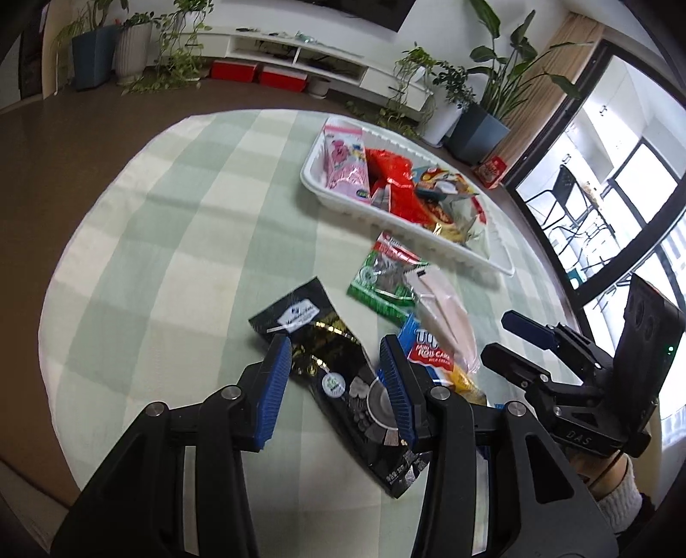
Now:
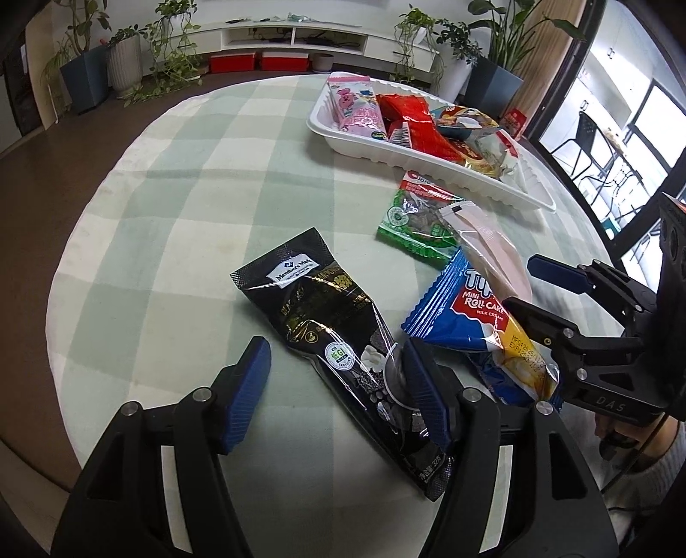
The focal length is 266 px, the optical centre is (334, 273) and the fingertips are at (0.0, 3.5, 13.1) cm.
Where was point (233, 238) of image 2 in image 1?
[225, 278]
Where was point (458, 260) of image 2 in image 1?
[415, 319]
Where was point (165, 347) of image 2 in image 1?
[162, 370]
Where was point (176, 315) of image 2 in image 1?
[173, 343]
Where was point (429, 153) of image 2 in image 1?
[404, 218]
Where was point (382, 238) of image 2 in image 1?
[352, 294]
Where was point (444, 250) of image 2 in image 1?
[404, 309]
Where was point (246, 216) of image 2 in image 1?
[238, 260]
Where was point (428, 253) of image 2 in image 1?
[389, 311]
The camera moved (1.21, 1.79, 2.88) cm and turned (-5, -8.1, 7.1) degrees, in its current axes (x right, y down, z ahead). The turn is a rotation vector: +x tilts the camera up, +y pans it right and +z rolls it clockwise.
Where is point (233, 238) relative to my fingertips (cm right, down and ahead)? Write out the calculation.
Match in image 1: (225, 278)
Lens distortion: small
With the camera's turn undone = (225, 278) rotated by (5, 8.1, -7.1) degrees = (267, 266)
Disparity in x = 267 − 233 = 34 px
Pixels from centre = 267 − 334 = -67 px
Depth = (focal length × move right − pixels from centre × move ahead) / disparity = (266 × 1.21 − (-67) × 2.88) / 34 = (321.86 − (-192.96)) / 34 = 514.82 / 34 = 15.1 cm
Right of the camera ≈ -6.1 cm
Down from the camera ≈ -2.2 cm
Offset = (right, down, depth) − fingertips = (-6.1, -2.2, 15.1) − (0.0, 3.5, 13.1) = (-6.1, -5.7, 2.0) cm
Between the fingers? no
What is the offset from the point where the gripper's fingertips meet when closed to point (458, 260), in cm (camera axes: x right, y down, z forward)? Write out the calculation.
Match in image 1: (415, 319)
Lens distortion: too large to triangulate
Depth ≈ 14.2 cm
Right of the camera ≈ 7.2 cm
Down from the camera ≈ -0.8 cm
Offset = (right, down, depth) − fingertips = (7.2, -0.8, 14.2) − (0.0, 3.5, 13.1) = (7.2, -4.3, 1.1) cm
Between the fingers? no
